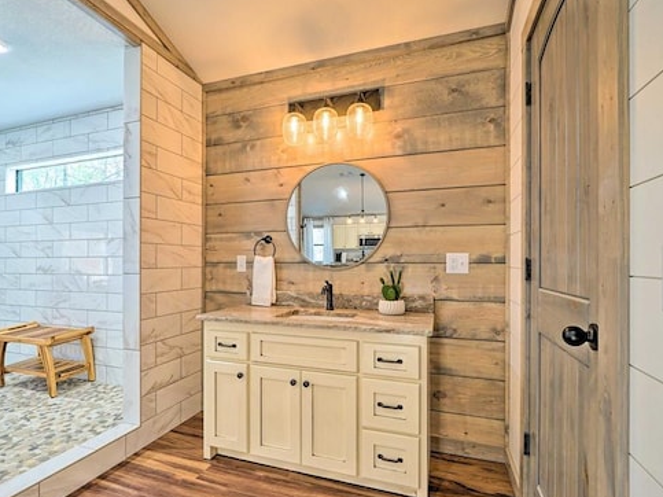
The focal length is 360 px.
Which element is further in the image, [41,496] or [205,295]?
[205,295]

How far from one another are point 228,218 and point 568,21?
2.16 metres

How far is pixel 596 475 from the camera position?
0.91m

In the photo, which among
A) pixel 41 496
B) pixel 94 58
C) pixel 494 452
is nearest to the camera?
pixel 41 496

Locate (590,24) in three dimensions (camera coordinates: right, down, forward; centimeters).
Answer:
(68, -59, 100)

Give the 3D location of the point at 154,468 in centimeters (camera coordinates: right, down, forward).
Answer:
(-99, 123, 190)

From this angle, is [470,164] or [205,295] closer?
[470,164]

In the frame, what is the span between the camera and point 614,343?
812 millimetres

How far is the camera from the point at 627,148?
0.81 metres

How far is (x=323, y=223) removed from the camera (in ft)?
7.87

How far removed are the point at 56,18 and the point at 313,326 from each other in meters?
2.39

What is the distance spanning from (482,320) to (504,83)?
136cm

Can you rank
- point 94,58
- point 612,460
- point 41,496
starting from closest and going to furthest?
point 612,460 < point 41,496 < point 94,58

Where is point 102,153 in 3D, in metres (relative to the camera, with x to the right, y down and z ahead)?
(-2.18, -0.90, 3.31)

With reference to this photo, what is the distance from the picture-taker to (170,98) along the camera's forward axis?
7.86 feet

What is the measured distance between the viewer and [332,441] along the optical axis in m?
1.79

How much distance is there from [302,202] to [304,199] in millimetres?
21

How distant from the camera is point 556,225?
1.28m

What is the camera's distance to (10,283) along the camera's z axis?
3.52m

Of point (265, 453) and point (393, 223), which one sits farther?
point (393, 223)

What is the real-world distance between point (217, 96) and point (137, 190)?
1.02 metres

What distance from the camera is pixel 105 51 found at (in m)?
2.47

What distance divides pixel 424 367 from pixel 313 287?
38.9 inches
